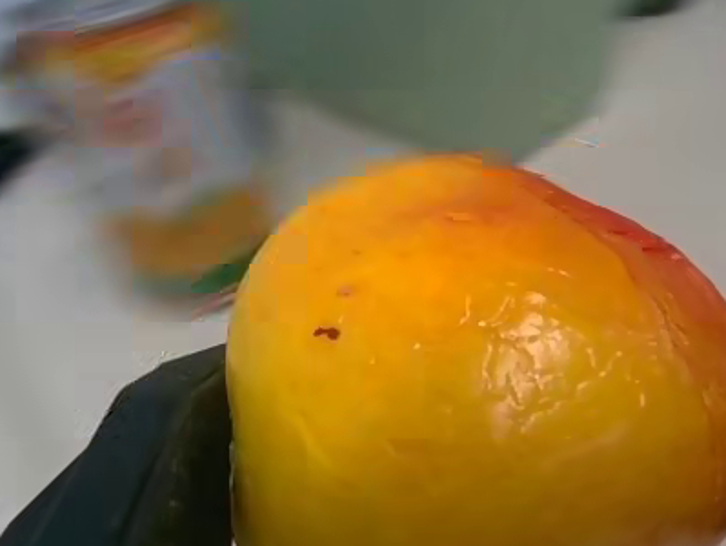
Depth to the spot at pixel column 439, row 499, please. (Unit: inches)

About 2.6 inches from the camera.

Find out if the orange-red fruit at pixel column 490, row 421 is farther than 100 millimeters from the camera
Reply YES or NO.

NO

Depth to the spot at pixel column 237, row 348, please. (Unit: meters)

It's about 0.082 meters away.

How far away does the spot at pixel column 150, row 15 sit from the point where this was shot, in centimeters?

Close to 23.7 centimeters.

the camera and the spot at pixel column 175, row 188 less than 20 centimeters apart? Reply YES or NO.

NO

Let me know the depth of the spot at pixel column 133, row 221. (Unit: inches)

It's about 10.7 inches away.

